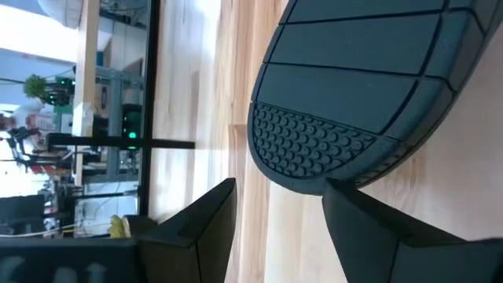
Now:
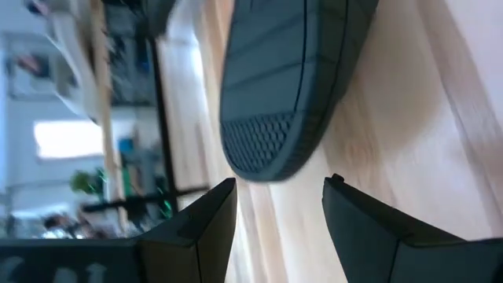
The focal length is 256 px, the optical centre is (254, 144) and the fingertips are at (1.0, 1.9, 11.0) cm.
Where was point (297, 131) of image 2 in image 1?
[373, 158]
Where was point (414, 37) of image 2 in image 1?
out of view
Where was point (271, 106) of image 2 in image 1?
[343, 114]
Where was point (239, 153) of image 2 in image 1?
[271, 148]
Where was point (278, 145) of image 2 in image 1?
[337, 162]
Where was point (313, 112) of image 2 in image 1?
[405, 145]
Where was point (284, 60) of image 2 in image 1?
[387, 64]
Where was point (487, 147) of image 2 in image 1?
out of view
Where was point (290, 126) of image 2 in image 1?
[364, 149]
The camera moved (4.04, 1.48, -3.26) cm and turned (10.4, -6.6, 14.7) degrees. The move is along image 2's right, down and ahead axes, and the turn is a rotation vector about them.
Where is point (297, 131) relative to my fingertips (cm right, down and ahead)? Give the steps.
In image 1: (373, 158)
Lens distortion: small
Corrected for the turn = (373, 158) rotated by (-10.4, 6.6, -14.7) degrees = (419, 170)
Shift in x = 419 - 297 = 122 px
Pixels from centre = 419 - 254 = 165 px
Depth = (focal length · move right - pixels from centre · move ahead) / shift = (256 · 4.04 - 165 · (-3.26)) / 122 = (1034.24 - (-537.9)) / 122 = 1572.14 / 122 = 12.9 cm
Right of the camera = (x - centre x) · depth / focal length = (297 - 254) · 12.9 / 256 = 2.2 cm
Down from the camera = (y - centre y) · depth / focal length = (131 - 144) · 12.9 / 256 = -0.7 cm
From the fingertips = (right, down, depth) - fingertips = (2.2, -0.7, 12.9) - (1.0, 1.9, 11.0) = (1.2, -2.6, 1.9) cm
Between the fingers? no
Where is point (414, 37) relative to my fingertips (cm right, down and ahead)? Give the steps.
In image 1: out of view, so can't triangulate
Estimated depth ≈ 13.8 cm
Right of the camera ≈ 8.8 cm
Down from the camera ≈ -5.8 cm
From the fingertips = (right, down, depth) - fingertips = (8.8, -5.8, 13.8) - (1.0, 1.9, 11.0) = (7.8, -7.7, 2.8) cm
Between the fingers? no
